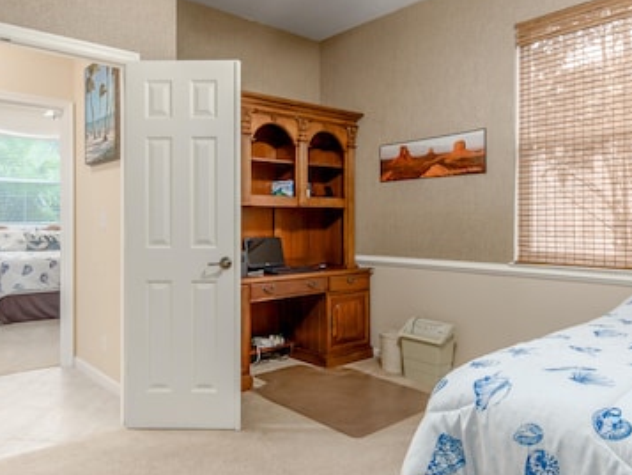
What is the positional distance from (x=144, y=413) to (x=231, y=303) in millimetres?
771

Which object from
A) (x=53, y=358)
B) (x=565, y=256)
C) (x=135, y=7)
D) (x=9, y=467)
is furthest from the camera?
(x=53, y=358)

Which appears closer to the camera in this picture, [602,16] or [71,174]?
[602,16]

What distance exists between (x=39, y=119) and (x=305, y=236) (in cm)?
479

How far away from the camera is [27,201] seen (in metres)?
7.02

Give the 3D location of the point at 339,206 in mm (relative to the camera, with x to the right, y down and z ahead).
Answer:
(178, -273, 4495)

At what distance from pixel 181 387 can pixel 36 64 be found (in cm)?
279

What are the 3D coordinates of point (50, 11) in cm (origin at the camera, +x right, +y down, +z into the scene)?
(-138, -117, 250)

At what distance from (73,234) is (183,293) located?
1610 mm

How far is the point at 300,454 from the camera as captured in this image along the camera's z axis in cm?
264

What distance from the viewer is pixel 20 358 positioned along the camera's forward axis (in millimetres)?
4093

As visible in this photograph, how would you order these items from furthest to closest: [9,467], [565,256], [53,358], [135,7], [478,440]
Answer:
[53,358] > [565,256] > [135,7] > [9,467] > [478,440]

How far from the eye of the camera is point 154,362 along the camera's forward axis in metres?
2.86

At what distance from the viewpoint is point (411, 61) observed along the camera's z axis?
4152 millimetres

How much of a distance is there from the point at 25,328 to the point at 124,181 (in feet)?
10.7

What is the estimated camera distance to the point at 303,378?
12.7 ft

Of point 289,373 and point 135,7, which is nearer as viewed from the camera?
point 135,7

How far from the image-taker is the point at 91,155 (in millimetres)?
3615

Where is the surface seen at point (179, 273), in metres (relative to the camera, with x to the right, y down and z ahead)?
(-0.77, 0.20, 2.85)

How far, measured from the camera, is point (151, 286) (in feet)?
9.31

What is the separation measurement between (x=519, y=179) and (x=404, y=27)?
5.07 ft

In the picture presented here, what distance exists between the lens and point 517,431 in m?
1.46

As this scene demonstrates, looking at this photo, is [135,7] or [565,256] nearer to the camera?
[135,7]
